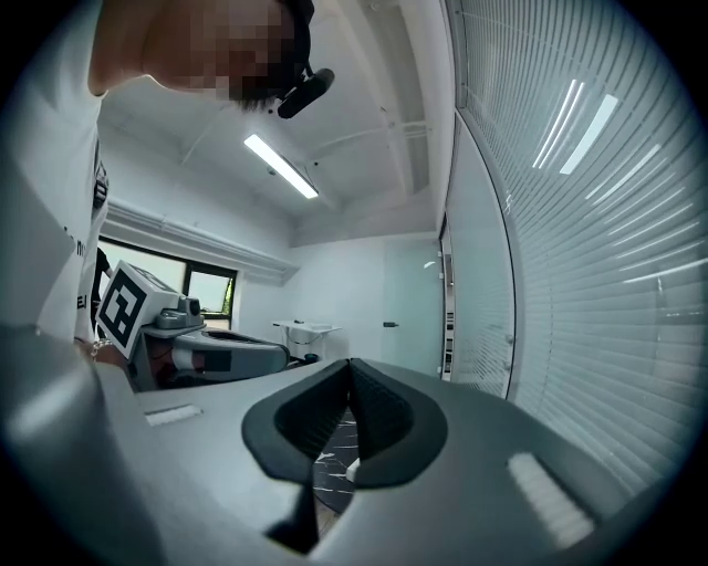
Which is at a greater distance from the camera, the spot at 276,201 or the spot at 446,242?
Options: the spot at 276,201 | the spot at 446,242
the spot at 276,201
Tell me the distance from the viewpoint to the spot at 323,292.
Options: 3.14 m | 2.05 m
3.14 m
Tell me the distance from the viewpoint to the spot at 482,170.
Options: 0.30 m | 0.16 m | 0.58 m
0.58 m
